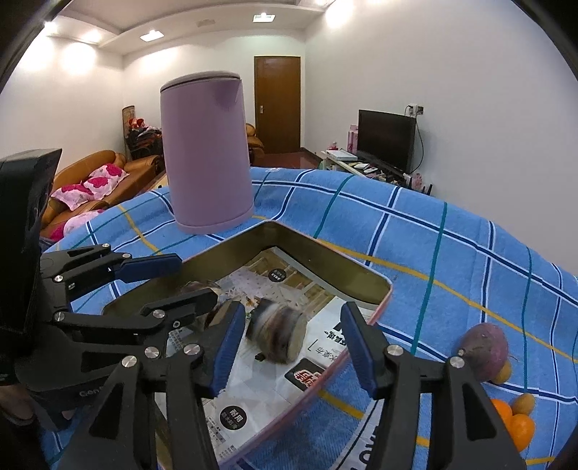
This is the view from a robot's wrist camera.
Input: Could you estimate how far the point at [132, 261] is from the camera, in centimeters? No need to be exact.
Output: 13 centimeters
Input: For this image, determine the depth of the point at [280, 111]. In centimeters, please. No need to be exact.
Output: 361 centimeters
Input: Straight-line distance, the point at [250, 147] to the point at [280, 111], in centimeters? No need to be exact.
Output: 127 centimeters
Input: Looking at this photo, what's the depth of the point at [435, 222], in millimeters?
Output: 244 millimeters
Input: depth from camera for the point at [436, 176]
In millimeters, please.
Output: 1270 millimeters
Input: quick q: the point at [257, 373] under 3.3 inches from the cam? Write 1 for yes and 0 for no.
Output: 0
